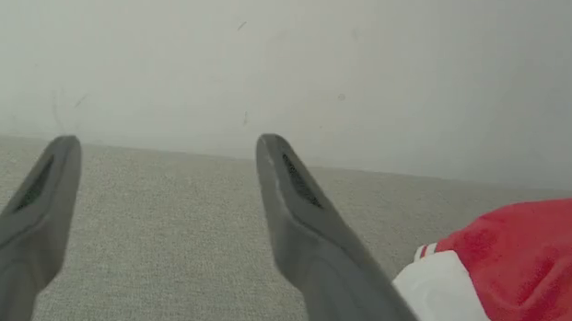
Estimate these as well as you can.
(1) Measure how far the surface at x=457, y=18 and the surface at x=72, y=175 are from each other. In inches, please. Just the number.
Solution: 24.3
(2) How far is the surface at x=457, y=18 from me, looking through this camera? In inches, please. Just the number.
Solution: 24.3
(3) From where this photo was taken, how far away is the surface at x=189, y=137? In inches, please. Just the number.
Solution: 24.8
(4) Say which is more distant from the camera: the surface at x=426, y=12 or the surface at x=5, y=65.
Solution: surface at x=426, y=12
